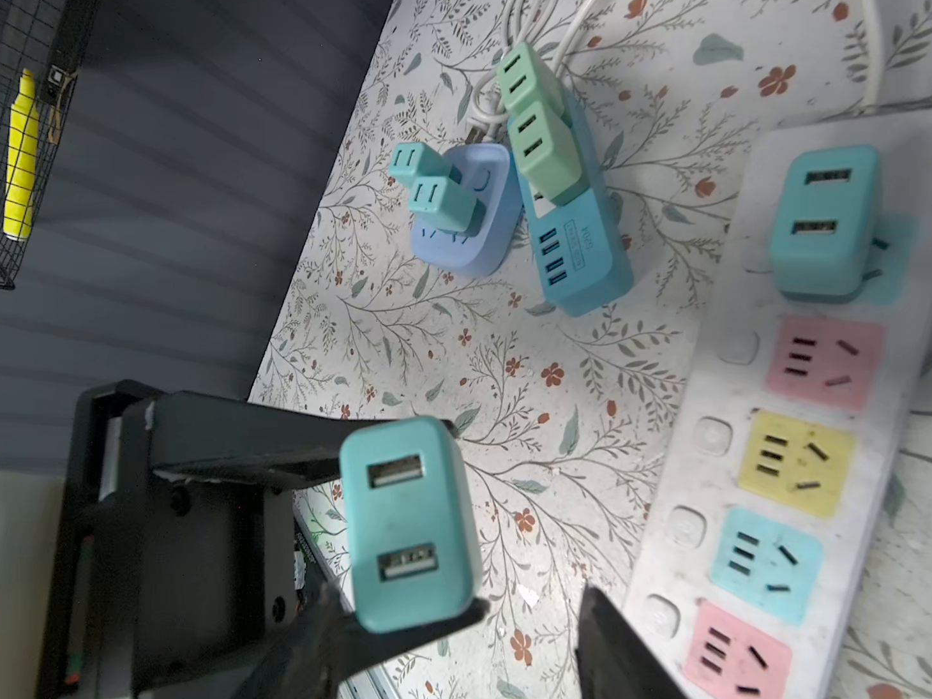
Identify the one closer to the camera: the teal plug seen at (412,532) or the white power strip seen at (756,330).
The teal plug

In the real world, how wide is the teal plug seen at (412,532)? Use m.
0.027 m

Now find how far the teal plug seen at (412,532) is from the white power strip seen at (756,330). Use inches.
7.5 in

